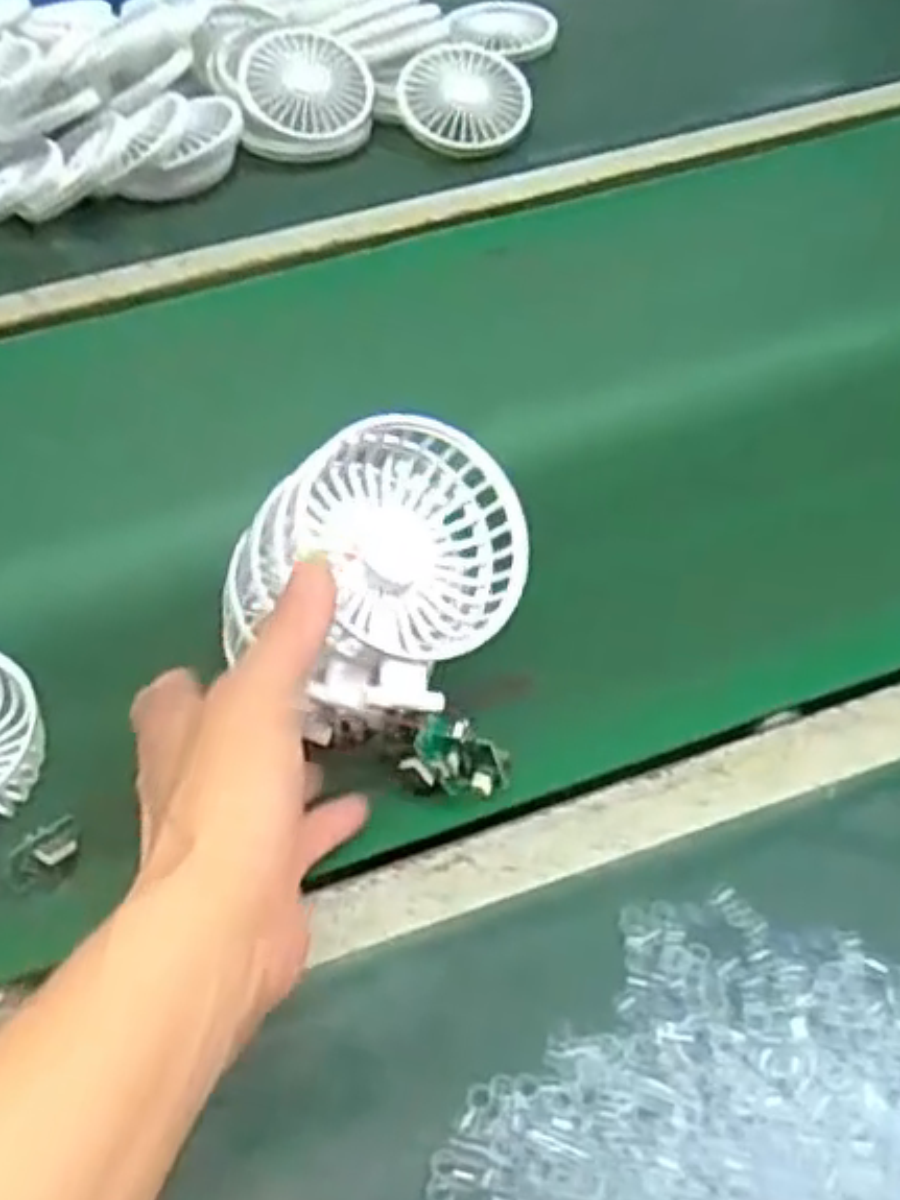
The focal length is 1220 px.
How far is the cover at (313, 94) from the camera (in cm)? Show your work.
Edge pixels: (235, 93), (376, 93)
Real span ≈ 9.3 cm
Span in pixels = 376 - 235 = 141 px
Distance from the camera = focal length * real span / span in pixels = 1220 * 9.3 / 141 = 80.5 cm
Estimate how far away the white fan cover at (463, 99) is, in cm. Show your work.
Edge pixels: (395, 97), (533, 97)
Real span ≈ 9.2 cm
Span in pixels = 533 - 395 = 138 px
Distance from the camera = focal length * real span / span in pixels = 1220 * 9.2 / 138 = 81.3 cm
